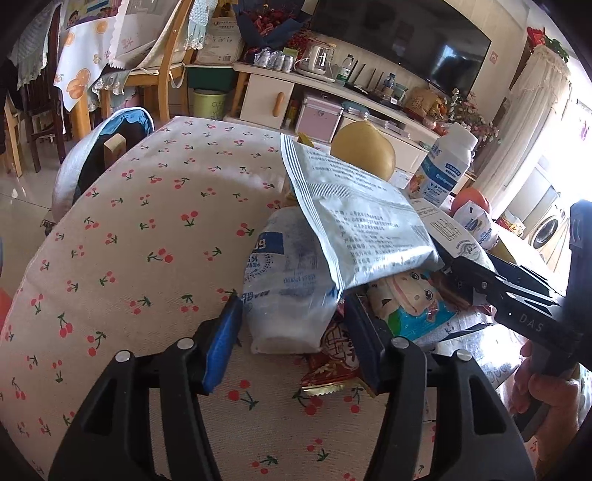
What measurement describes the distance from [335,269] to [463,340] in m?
0.119

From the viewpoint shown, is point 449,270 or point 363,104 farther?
point 363,104

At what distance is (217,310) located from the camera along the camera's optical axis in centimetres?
12.3

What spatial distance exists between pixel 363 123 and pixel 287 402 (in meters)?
0.264

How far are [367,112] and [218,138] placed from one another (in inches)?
45.93

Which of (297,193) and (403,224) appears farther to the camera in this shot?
(403,224)

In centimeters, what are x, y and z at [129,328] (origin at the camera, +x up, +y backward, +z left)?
(-4.9, -9.7, 9.2)

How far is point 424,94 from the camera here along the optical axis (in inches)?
43.19

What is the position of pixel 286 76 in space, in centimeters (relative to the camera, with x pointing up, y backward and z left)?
(83.8, -93.1, 2.9)

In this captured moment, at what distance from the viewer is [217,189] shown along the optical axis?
7.62 inches

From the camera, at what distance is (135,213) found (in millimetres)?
150

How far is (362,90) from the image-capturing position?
43.30 inches

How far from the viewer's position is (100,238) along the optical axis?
0.125 metres

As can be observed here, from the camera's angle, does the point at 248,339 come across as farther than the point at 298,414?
Yes

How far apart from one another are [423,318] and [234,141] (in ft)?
0.921

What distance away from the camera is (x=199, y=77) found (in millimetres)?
970

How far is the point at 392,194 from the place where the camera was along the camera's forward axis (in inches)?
6.29

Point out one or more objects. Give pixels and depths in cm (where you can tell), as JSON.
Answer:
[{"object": "cherry-print tablecloth", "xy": [148, 259], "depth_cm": 12.9}, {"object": "silver-white packet", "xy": [355, 218], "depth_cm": 12.2}, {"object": "clear plastic bag", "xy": [288, 285]}, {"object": "red snack wrapper", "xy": [332, 355], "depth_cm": 10.1}]
